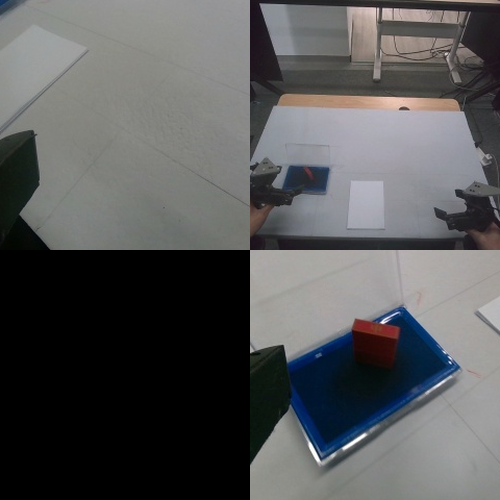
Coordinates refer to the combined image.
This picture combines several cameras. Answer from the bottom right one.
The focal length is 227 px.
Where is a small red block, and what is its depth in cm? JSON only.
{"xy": [374, 343], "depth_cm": 16.2}
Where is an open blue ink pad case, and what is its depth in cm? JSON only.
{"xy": [372, 391], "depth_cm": 17.9}
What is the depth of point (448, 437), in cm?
18.0
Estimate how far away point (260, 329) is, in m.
0.19
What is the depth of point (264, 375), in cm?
7.3
